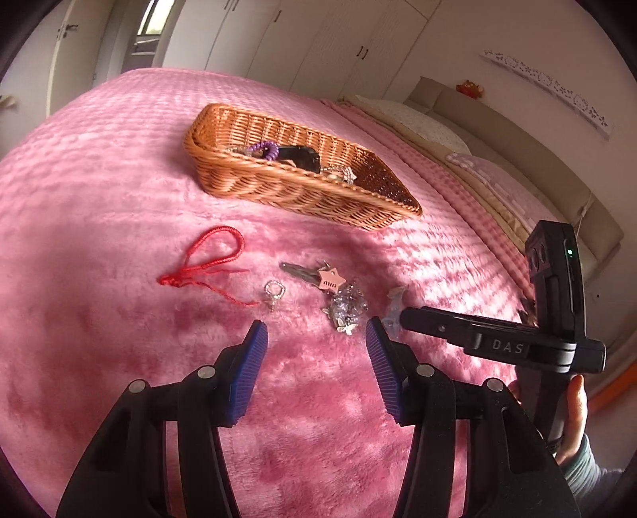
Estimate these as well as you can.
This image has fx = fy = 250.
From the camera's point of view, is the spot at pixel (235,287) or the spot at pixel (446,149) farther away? The spot at pixel (446,149).
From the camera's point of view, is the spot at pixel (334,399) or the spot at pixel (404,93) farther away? The spot at pixel (404,93).
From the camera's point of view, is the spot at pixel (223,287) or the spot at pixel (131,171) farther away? The spot at pixel (131,171).
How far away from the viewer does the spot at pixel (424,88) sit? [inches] 57.1 inches.
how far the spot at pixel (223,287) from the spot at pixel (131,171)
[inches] 7.2 inches.
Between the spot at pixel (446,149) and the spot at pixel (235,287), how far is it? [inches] 44.7 inches.
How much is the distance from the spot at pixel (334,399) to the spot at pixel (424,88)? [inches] 84.6 inches.
